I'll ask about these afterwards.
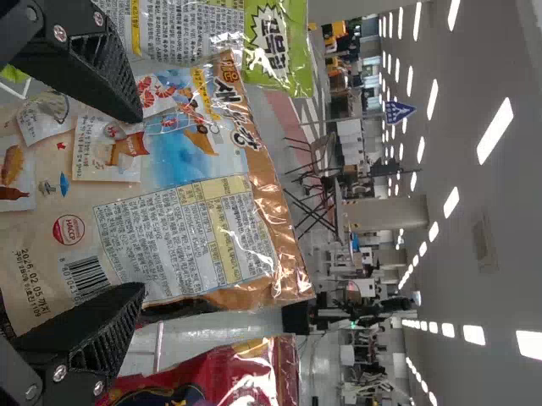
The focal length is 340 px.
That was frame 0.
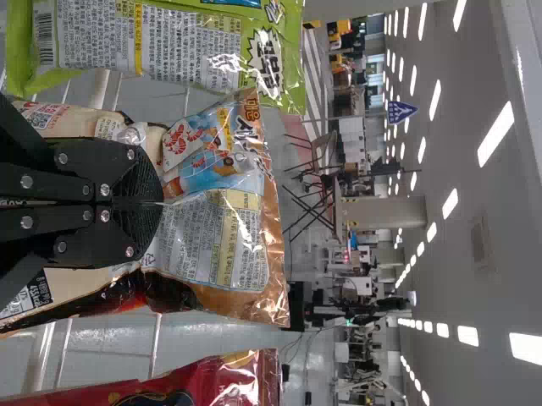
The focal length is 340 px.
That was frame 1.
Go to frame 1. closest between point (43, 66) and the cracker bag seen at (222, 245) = the cracker bag seen at (222, 245)
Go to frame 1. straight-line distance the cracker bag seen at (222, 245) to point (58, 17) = 0.203 meters
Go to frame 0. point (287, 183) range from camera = 4.502 meters
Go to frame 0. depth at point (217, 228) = 0.174 meters
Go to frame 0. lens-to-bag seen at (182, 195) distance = 0.173 meters
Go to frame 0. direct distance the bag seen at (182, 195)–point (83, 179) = 0.050 meters
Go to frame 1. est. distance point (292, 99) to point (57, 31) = 0.180 meters
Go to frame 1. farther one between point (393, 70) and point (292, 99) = point (393, 70)
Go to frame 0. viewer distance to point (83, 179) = 0.167 meters
